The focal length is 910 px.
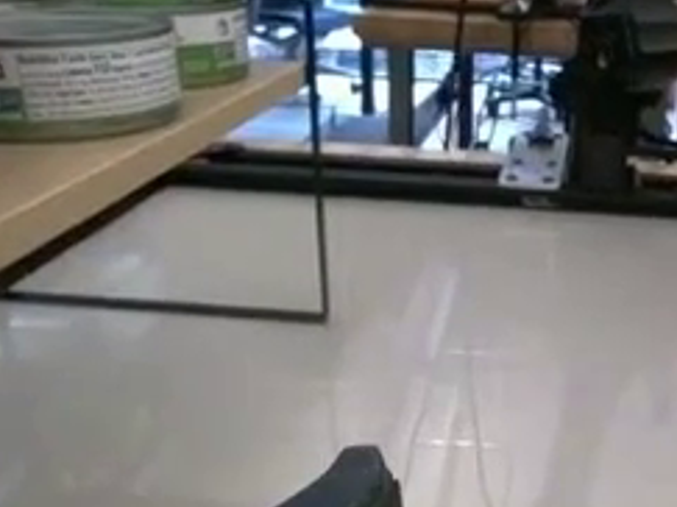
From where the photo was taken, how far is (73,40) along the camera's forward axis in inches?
21.14

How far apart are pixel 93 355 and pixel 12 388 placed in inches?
1.56

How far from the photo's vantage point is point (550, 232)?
1.886ft

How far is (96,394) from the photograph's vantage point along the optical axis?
0.427 metres

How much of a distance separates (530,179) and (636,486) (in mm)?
351

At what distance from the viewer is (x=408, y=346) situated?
449 millimetres

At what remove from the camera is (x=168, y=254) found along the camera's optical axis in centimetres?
56.6

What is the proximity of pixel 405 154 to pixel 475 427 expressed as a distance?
36.1cm

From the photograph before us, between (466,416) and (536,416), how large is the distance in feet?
0.101

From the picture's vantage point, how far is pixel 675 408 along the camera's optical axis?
0.385 metres

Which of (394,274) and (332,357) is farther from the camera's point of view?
(394,274)

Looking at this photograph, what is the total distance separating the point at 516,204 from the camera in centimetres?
63.2

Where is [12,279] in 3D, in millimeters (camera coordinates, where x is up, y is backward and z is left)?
(-16, -541, 173)

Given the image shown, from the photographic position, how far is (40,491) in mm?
364

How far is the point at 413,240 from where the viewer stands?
57.2 centimetres

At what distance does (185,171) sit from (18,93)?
0.166 metres

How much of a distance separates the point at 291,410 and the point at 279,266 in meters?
0.152

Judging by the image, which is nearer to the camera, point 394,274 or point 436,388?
point 436,388

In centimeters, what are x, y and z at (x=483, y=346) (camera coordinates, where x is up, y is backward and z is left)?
(-4.6, -44.5, -7.3)

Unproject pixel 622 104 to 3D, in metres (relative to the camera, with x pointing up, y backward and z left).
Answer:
(0.116, -0.678, -0.218)
